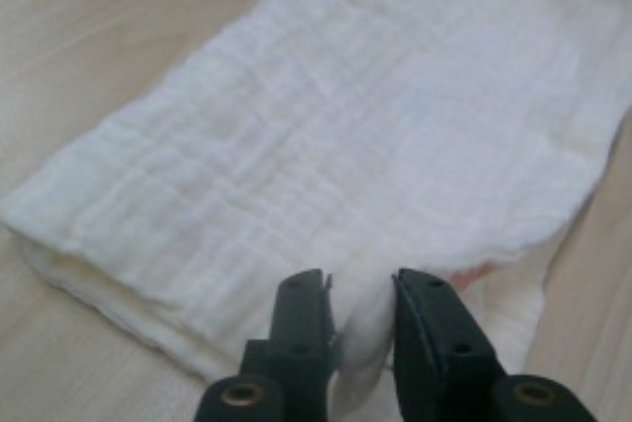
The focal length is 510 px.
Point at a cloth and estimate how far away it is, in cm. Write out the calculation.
Pixel: (376, 137)
Edge pixels: (118, 113), (545, 270)
Span in pixels = sqrt((545 - 118)^2 + (270 - 113)^2) = 455 px
Physical span: about 14.3 cm
Depth = focal length * physical span / span in pixels = 510 * 14.3 / 455 = 16.0 cm
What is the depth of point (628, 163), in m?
0.18
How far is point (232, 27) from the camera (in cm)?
19.2
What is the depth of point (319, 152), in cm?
16.6
